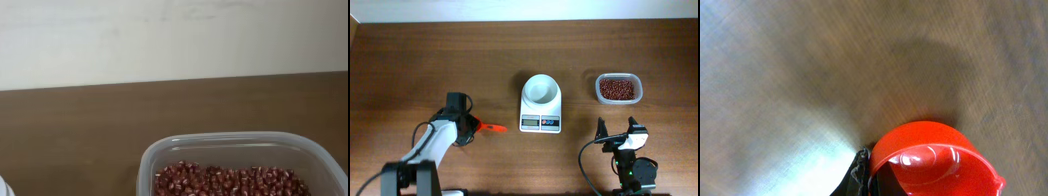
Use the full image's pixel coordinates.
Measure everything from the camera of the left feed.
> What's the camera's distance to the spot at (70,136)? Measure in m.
Approximately 0.461 m.
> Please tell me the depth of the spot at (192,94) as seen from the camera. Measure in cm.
About 57.3 cm.
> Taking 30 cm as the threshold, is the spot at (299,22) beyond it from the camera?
Yes
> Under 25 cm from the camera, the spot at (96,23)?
No
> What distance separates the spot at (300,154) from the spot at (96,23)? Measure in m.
approx 0.414 m
